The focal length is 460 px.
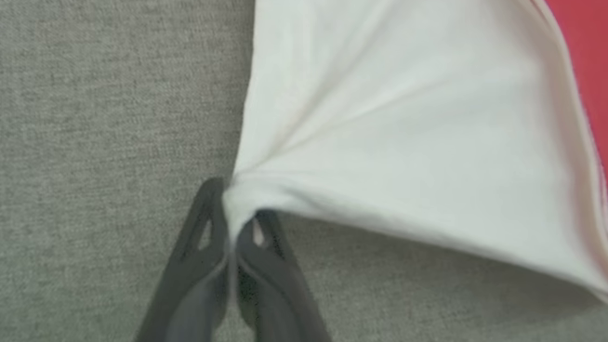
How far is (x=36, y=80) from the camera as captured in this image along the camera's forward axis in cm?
12.1

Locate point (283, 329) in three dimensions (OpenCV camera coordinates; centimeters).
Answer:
(-0.3, 2.4, 6.9)

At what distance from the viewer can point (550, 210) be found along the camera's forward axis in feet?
0.53

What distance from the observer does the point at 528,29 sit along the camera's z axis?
17.9 centimetres

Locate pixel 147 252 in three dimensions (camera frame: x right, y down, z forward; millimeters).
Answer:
(-44, 23, 122)

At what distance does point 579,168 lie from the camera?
0.17 meters

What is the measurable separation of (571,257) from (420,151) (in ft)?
0.20

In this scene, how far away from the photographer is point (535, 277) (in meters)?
0.17

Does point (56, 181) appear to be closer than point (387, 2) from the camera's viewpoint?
Yes

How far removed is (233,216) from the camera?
90mm

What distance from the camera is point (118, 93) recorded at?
0.13 m

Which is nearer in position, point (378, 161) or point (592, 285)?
point (378, 161)

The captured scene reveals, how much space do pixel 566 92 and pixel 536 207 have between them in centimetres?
4.6

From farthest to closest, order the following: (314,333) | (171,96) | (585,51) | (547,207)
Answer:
1. (585,51)
2. (547,207)
3. (171,96)
4. (314,333)

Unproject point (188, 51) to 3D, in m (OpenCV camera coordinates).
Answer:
(-0.037, -0.038, 0.140)

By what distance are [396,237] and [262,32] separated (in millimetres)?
76

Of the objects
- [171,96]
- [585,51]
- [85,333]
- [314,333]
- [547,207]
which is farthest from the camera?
[585,51]

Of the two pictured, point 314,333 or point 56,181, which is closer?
point 314,333

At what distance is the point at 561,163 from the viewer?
0.17 meters

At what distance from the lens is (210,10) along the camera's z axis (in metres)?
0.15

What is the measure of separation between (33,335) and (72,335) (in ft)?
0.03

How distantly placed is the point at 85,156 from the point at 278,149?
0.183ft

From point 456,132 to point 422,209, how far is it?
31 millimetres
